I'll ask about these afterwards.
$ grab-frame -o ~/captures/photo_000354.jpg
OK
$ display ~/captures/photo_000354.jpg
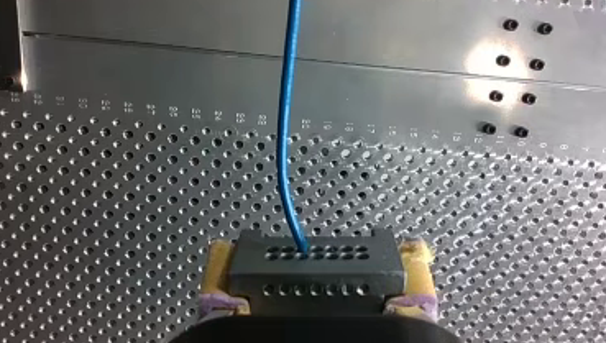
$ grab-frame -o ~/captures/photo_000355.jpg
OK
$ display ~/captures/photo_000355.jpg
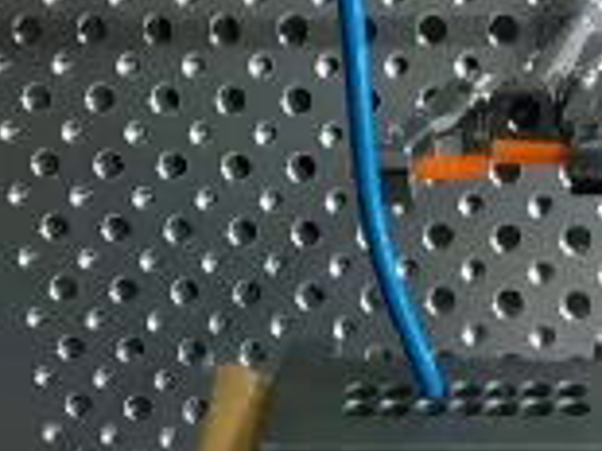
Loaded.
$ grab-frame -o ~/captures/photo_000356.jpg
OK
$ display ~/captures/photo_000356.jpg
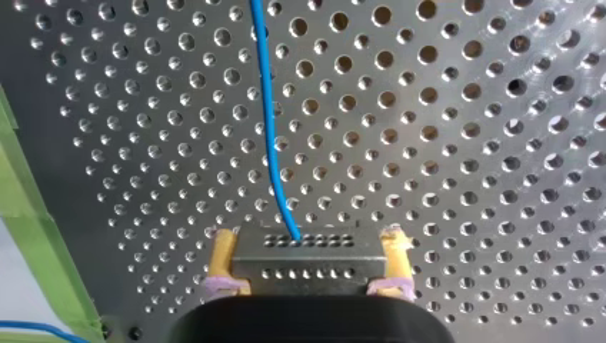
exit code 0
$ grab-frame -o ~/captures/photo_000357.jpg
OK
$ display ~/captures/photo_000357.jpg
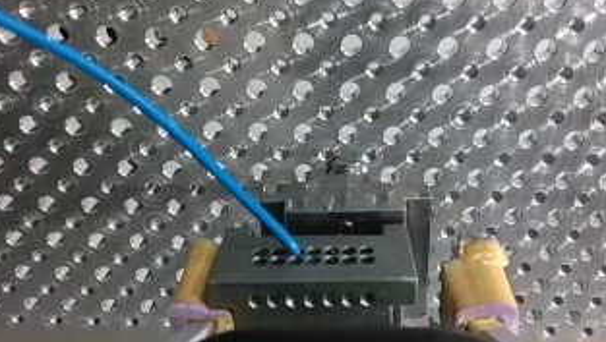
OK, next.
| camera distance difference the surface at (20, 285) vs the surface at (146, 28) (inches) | 2.4 |
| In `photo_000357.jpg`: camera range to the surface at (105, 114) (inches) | 10.5 |
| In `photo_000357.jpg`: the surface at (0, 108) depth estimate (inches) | 10.5 |
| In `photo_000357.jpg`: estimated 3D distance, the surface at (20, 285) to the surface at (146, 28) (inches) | 6.1 |
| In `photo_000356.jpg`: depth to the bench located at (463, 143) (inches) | 8.8 |
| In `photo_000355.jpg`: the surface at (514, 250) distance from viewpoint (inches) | 13.0 |
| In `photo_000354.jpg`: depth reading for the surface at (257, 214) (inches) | 19.2 |
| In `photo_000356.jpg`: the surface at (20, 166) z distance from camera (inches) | 11.3 |
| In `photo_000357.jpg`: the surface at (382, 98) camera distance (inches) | 10.1 |
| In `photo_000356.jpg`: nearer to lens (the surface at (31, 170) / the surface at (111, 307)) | surface at (31, 170) |
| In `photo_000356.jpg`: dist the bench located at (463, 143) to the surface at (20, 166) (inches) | 11.0 |
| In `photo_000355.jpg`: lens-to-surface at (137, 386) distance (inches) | 15.0 |
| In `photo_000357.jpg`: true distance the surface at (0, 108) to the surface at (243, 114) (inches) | 4.2 |
